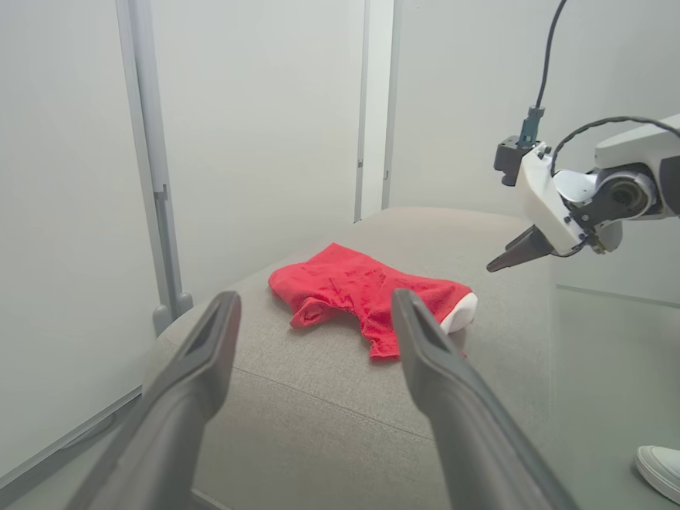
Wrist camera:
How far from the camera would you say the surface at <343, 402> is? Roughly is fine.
Roughly 41 cm.
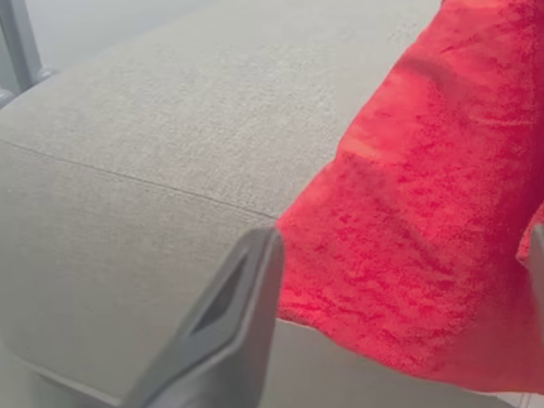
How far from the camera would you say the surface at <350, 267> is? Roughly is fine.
Roughly 25 cm.
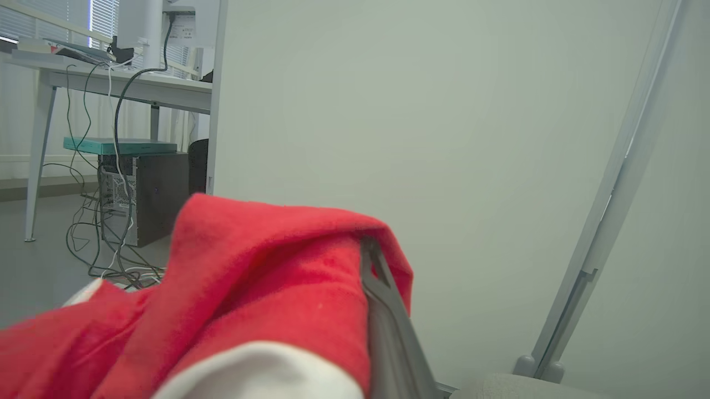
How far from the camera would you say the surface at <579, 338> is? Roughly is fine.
Roughly 65 cm.
